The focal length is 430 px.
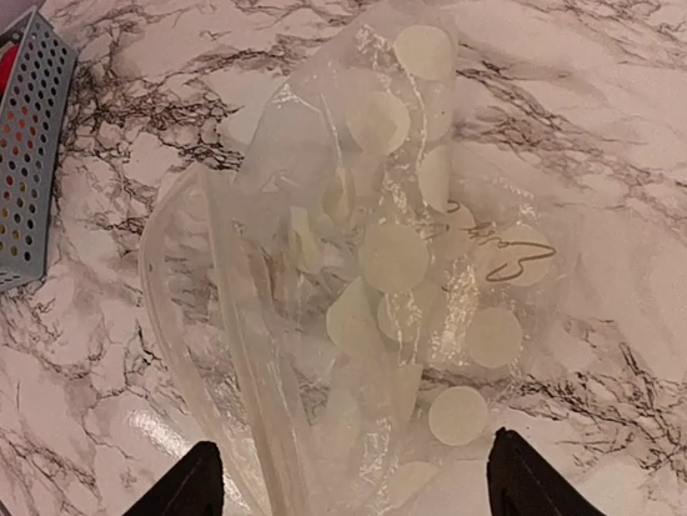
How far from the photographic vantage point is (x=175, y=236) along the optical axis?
0.28 m

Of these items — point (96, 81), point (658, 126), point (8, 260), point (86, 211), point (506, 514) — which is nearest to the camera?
point (506, 514)

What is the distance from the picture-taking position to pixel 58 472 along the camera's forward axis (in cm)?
26.9

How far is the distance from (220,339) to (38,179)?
245 mm

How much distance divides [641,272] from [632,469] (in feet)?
0.36

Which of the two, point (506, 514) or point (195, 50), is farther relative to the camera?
point (195, 50)

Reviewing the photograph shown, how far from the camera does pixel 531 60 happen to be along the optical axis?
0.25 meters

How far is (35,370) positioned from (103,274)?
11.6 cm

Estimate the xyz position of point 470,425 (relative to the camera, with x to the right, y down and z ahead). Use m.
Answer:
(0.067, 0.089, 0.211)

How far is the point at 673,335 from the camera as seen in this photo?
0.19 m

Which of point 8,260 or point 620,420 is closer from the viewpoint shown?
point 620,420

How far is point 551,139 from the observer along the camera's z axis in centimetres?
23.6

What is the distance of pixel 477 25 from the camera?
269 mm

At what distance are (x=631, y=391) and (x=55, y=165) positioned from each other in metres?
0.49

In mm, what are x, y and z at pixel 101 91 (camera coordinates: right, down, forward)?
(-239, -162, 358)

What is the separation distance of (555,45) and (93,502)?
47.6 centimetres

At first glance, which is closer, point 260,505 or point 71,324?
point 260,505

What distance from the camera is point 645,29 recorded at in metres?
0.23

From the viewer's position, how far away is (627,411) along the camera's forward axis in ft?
0.62

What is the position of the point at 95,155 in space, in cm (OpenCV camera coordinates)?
(-22.2, -9.0, 33.5)

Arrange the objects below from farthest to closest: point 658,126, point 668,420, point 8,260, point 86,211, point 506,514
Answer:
point 86,211, point 8,260, point 658,126, point 668,420, point 506,514

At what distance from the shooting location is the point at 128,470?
254 millimetres

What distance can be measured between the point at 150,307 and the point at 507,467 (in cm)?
25.1
